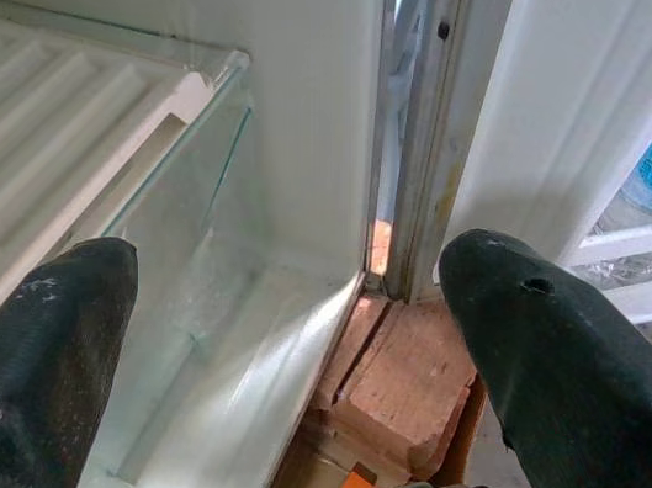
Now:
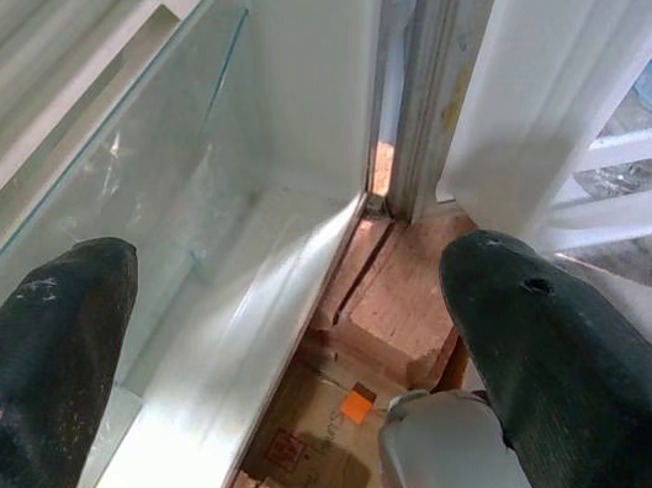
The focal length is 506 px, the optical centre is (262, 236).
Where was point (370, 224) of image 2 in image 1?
[368, 303]
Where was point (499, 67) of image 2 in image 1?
[489, 164]
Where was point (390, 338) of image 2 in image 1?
[390, 421]
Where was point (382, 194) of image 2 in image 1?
[380, 272]
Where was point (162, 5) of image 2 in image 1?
[170, 114]
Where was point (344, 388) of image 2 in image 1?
[344, 469]
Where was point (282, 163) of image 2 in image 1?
[282, 243]
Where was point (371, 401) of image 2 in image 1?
[372, 483]
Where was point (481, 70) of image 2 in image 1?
[472, 166]
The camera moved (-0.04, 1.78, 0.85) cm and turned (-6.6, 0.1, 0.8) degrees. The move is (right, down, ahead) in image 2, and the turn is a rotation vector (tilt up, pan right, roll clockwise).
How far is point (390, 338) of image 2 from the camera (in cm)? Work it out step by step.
In image 1: (390, 421)
Lens distortion: small
Corrected for the turn = (390, 421) rotated by (6.6, -0.1, -0.8) degrees = (387, 356)
Disparity in y = 356 - 338 = 18 px
Pixels from centre = 356 - 236 = 120 px
Depth = (focal length * move down - pixels from centre * move ahead) / disparity = (506 * 1.78 - 120 * 0.85) / 18 = (900.68 - 102) / 18 = 798.68 / 18 = 44.4 cm
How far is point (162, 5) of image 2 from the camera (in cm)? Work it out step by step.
In image 1: (170, 114)
Lens distortion: small
Corrected for the turn = (170, 114) rotated by (6.6, -0.1, -0.8) degrees = (164, 52)
Disparity in y = 52 - 5 = 47 px
Pixels from centre = 52 - 236 = -184 px
Depth = (focal length * move down - pixels from centre * move ahead) / disparity = (506 * 1.78 - (-184) * 0.85) / 47 = (900.68 - (-156.4)) / 47 = 1057.08 / 47 = 22.5 cm
